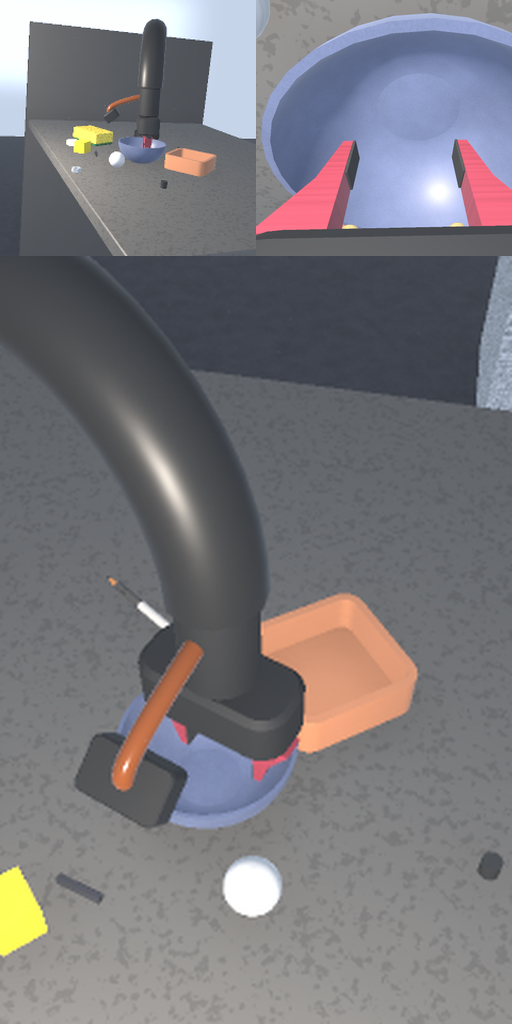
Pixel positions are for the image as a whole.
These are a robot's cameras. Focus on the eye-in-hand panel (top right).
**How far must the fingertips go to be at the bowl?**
Approximately 2.5 cm

